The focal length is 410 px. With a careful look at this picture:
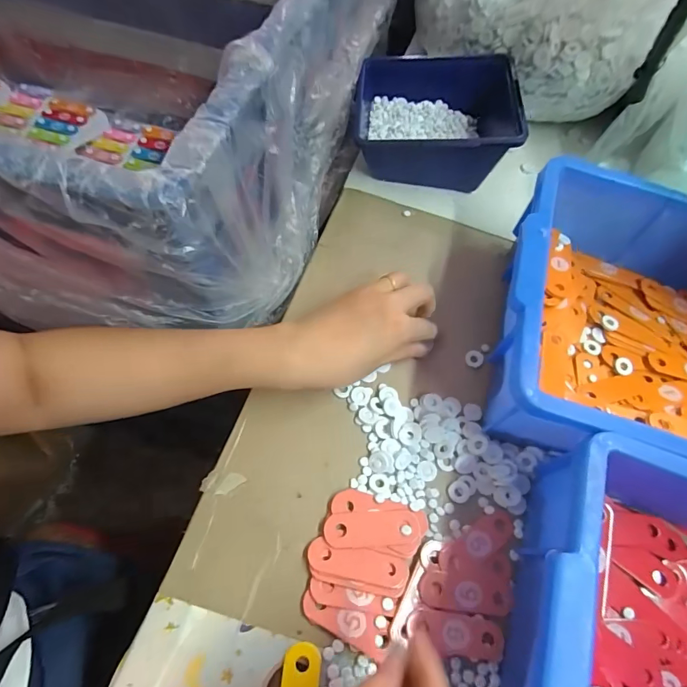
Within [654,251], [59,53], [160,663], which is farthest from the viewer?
[59,53]

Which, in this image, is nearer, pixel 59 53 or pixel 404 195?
pixel 404 195

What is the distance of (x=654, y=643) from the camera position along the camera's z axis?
0.259 metres

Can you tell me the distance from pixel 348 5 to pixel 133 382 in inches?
17.02

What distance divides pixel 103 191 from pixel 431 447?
0.274 m

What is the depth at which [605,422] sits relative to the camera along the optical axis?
24.2cm

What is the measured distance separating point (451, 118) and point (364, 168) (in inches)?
4.85

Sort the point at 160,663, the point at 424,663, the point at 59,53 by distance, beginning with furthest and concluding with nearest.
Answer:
1. the point at 59,53
2. the point at 160,663
3. the point at 424,663

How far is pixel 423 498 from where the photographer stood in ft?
1.004

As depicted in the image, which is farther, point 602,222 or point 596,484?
point 602,222

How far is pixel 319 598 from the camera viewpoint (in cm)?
26.5

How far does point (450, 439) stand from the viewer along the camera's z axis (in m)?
0.326

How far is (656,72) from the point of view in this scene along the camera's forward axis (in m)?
0.416

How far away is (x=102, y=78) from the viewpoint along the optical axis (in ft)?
2.804

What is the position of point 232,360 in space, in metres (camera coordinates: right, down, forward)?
(-0.080, 0.014, 0.302)

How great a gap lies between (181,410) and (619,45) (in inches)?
27.37

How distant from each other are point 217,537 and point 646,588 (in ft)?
0.994

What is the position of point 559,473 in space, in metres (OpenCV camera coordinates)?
(0.150, 0.092, 0.279)

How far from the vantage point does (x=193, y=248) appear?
0.249 metres

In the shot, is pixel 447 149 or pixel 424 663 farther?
pixel 447 149

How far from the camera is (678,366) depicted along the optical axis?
368mm

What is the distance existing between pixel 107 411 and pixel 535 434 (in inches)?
12.53

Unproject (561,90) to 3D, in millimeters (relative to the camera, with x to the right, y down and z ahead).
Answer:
(241, -275, 472)
